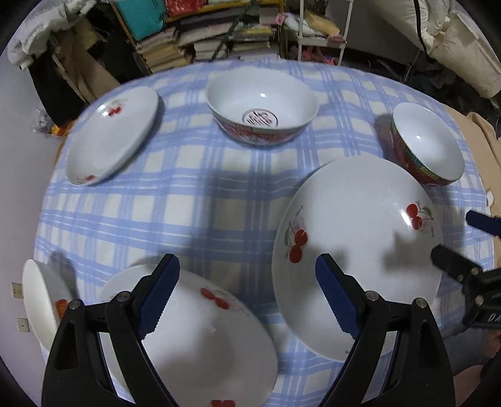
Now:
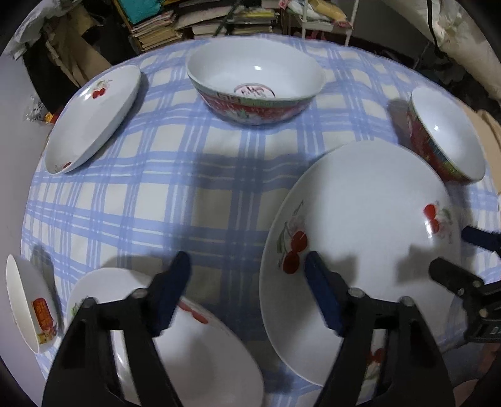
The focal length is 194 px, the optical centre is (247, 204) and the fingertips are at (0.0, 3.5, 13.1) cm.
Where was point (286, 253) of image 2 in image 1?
[291, 246]
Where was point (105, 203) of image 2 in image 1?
[132, 212]
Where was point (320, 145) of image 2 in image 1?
[315, 161]
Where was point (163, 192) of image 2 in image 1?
[189, 201]
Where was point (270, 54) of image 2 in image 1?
[272, 82]
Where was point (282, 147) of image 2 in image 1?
[285, 164]
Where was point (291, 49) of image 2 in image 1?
[290, 78]
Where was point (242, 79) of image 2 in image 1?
[250, 105]
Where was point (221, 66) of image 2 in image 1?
[232, 94]
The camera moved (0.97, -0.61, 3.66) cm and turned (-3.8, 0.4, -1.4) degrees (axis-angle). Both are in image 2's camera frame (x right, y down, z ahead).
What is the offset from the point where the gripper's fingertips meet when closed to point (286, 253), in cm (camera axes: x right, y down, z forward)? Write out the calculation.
Match in image 1: (291, 246)
Lens distortion: small
Corrected for the turn = (291, 246) rotated by (3.8, -0.4, 1.4) degrees = (288, 234)
Disparity in y = 234 − 253 = -19 px
Pixels from centre = 234 − 204 = 30 px
Depth = (focal length × move down − pixels from centre × move ahead) ÷ disparity = (194 × (-0.61) − 30 × 3.66) ÷ (-19) = (-118.34 − 109.8) ÷ (-19) = -228.14 ÷ (-19) = 12.0 cm
Right of the camera ≈ 2.5 cm
Down from the camera ≈ 3.2 cm
From the fingertips = (right, down, depth) − fingertips = (2.5, 3.2, 12.0) − (0.0, 3.5, 13.1) = (2.5, -0.3, -1.1) cm
Is that point where the fingertips would close? maybe
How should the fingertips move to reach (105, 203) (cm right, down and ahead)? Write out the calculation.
Match in image 1: (132, 212)
Lens distortion: too large to triangulate
Depth ≈ 15.1 cm
Right of the camera ≈ -13.9 cm
Down from the camera ≈ 0.0 cm
From the fingertips = (right, down, depth) − fingertips = (-13.9, 0.0, 15.1) − (0.0, 3.5, 13.1) = (-13.9, -3.5, 2.0) cm
Is that point where the fingertips would close? no
